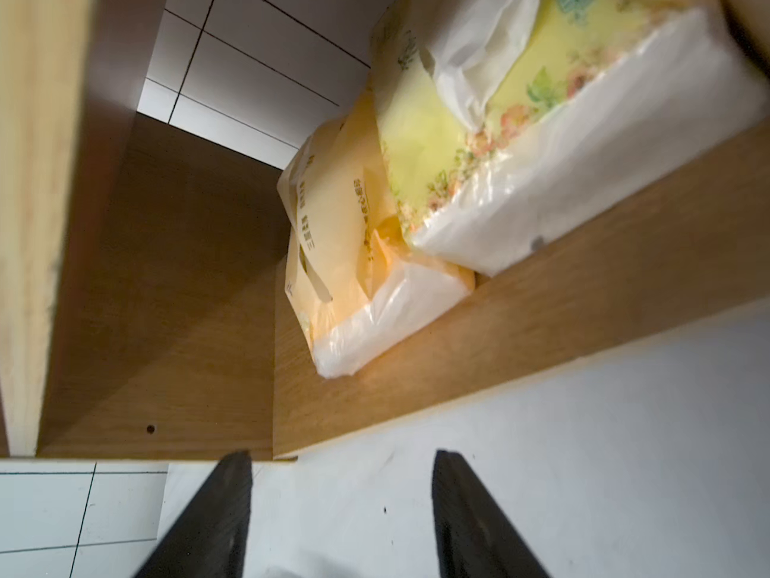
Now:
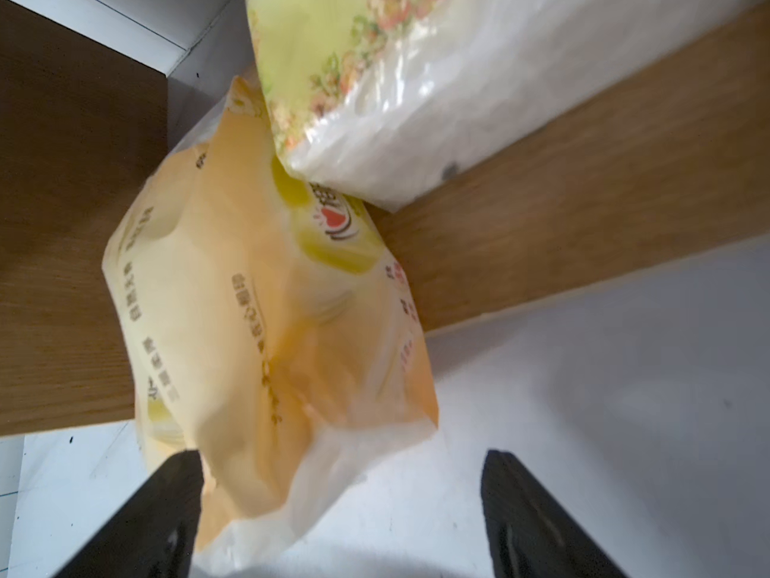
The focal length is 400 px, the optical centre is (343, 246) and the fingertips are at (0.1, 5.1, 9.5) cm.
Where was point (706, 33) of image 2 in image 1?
[736, 134]
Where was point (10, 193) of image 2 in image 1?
[192, 272]
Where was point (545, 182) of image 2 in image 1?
[621, 249]
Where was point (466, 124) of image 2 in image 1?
[544, 210]
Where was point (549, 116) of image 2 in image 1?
[617, 198]
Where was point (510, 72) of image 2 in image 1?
[572, 175]
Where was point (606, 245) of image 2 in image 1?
[676, 298]
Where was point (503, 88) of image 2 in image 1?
[568, 185]
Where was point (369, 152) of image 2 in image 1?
[470, 232]
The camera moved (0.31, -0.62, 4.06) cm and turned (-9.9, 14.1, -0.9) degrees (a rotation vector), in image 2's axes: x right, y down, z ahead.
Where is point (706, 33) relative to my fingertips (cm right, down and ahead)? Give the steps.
Match in image 1: (736, 134)
Lens distortion: small
With the camera's turn undone = (736, 134) rotated by (9.9, -14.1, 0.9) degrees = (595, 88)
Disparity in x = 595 - 706 = -111 px
Pixels from centre = 595 - 343 = 252 px
Depth = (focal length * move right - pixels from centre * move ahead) / disparity = (400 * 0.31 - 252 * 4.06) / (-111) = (124 - 1023.12) / (-111) = -899.12 / (-111) = 8.1 cm
Right of the camera: about 7.4 cm
Down from the camera: about -4.0 cm
From the fingertips = (right, down, depth) - fingertips = (7.4, -4.0, 8.1) - (0.1, 5.1, 9.5) = (7.3, -9.1, -1.4) cm
Between the fingers? no
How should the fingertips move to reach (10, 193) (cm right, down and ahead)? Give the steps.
Match in image 1: (192, 272)
Lens distortion: small
With the camera's turn undone = (192, 272) rotated by (9.9, -14.1, 0.9) degrees = (64, 198)
Disparity in x = 64 - 10 = 54 px
Pixels from centre = 64 - 343 = -279 px
Depth = (focal length * move right - pixels from centre * move ahead) / disparity = (400 * 0.31 - (-279) * 4.06) / 54 = (124 - (-1132.74)) / 54 = 1256.74 / 54 = 23.3 cm
Right of the camera: about -19.5 cm
Down from the camera: about -2.9 cm
From the fingertips = (right, down, depth) - fingertips = (-19.5, -2.9, 23.3) - (0.1, 5.1, 9.5) = (-19.6, -8.0, 13.8) cm
Between the fingers? no
